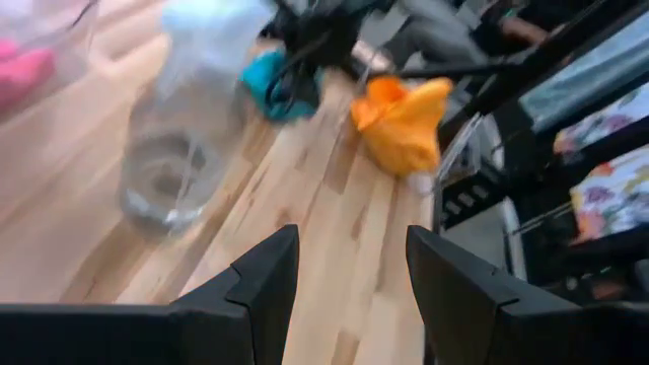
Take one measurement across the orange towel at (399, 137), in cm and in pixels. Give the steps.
Actual size ≈ 17.1 cm
Edges: (398, 174), (402, 84)
Size in the image = √((402 - 398)² + (174 - 84)²) = 90 px
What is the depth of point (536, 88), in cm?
328.9
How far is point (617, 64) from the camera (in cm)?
268.6
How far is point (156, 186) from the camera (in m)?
0.30
